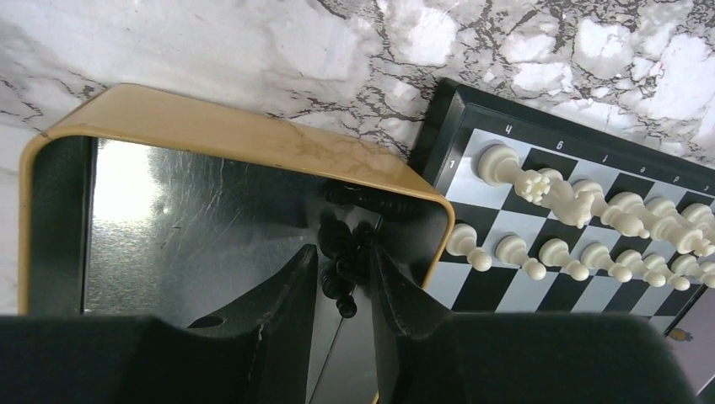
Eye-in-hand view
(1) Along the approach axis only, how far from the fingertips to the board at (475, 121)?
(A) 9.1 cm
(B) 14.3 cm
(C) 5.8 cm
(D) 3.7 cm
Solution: (D)
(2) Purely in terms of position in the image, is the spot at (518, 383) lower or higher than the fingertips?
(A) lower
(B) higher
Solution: (A)
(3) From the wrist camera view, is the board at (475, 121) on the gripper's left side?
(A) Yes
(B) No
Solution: (B)
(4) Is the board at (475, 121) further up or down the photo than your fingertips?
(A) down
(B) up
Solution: (B)
